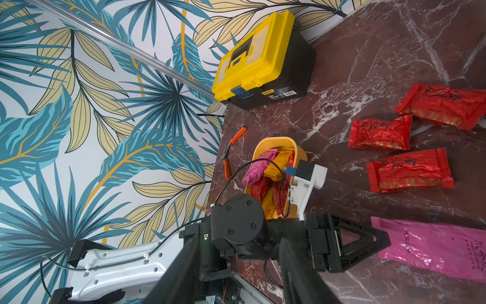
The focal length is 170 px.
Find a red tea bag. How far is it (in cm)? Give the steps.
Location: (421, 168)
Edge pixels: (407, 152), (411, 186)
Span in the image = sqrt((411 - 407)**2 + (186 - 152)**2) = 34 px
True span ~ 5.0 cm
Depth = focal length * true span / span in the image = 170 * 5.0 / 34 = 25.0 cm
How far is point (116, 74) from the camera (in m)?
0.744
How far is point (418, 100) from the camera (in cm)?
28.4
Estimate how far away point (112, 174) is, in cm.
69.3
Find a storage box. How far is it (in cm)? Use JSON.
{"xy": [264, 73], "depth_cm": 44.4}
